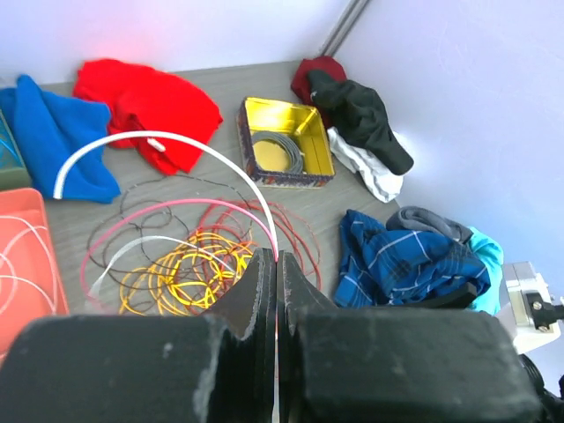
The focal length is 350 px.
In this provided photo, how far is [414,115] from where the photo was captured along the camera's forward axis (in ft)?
2.457

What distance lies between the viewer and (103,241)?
49.4 cm

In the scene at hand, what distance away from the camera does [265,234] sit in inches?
24.01

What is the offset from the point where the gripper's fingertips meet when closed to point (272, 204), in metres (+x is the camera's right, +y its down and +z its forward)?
(-0.015, -0.034, 0.494)

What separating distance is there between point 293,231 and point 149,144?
286 mm

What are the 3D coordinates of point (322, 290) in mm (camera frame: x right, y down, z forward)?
(69, 135, 609)

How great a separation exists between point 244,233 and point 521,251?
531 mm

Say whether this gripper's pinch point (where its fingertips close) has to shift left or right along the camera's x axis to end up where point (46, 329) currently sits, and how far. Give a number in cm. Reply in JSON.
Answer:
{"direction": "left", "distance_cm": 1.9}

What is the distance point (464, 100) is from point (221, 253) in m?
0.539

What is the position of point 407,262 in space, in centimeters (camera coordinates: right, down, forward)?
(21.1, 8.3, 58.5)

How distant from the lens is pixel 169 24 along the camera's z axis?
0.583 meters

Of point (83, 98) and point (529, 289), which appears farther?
point (83, 98)

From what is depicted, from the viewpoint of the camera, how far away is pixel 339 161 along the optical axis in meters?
0.765

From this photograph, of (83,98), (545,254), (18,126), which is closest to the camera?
(18,126)

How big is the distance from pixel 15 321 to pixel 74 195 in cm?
16.9

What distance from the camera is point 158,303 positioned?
1.597 ft

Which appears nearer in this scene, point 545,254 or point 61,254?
point 61,254

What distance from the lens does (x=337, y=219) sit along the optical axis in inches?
27.27

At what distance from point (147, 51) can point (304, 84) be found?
0.336m

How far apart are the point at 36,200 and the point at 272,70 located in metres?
0.567

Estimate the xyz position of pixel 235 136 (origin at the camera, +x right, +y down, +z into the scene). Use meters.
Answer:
(-0.092, -0.151, 0.676)

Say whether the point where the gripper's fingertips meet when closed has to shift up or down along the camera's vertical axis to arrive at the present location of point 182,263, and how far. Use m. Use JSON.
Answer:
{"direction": "down", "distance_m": 0.057}

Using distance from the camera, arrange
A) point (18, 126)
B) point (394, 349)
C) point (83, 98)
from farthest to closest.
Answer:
1. point (83, 98)
2. point (18, 126)
3. point (394, 349)

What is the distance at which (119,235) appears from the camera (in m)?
0.506

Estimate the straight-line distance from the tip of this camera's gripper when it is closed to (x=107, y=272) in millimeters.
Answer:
413

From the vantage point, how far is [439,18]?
0.648 metres

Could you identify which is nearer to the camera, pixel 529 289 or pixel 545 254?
pixel 529 289
